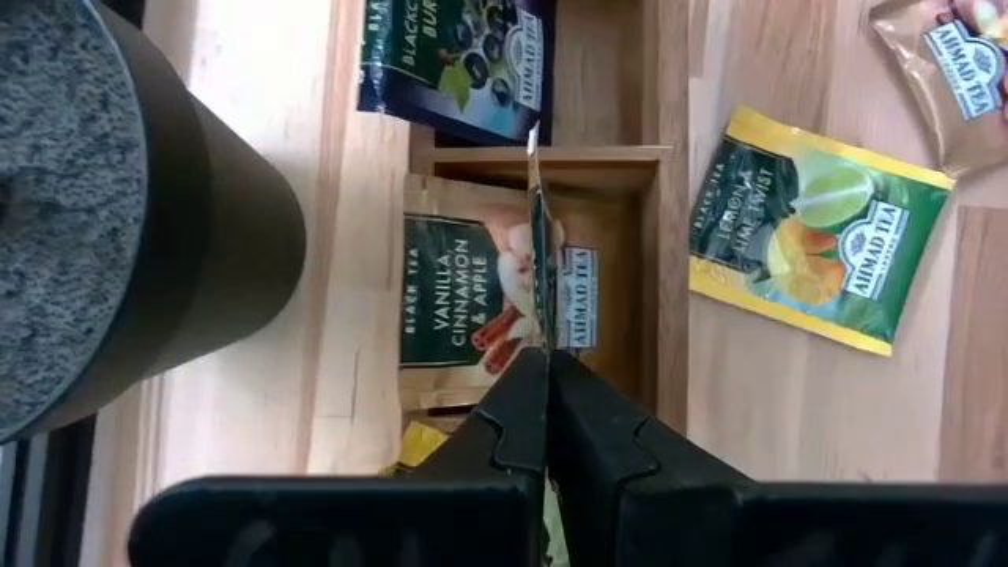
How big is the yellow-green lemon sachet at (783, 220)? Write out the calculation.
Actual size: about 7.5 cm
Edge pixels: (701, 192), (916, 266)
Size in pixels = sqrt((916 - 701)^2 + (266 - 192)^2) = 227 px
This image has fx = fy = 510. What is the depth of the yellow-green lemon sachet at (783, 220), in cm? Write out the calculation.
Depth = focal length * actual size / size in pixels = 510 * 7.5 / 227 = 16.9 cm
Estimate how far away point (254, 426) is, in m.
0.204
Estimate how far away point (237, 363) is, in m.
0.206
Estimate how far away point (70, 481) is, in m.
0.205
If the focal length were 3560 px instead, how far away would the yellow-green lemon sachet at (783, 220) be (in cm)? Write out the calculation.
Depth = focal length * actual size / size in pixels = 3560 * 7.5 / 227 = 117.6 cm
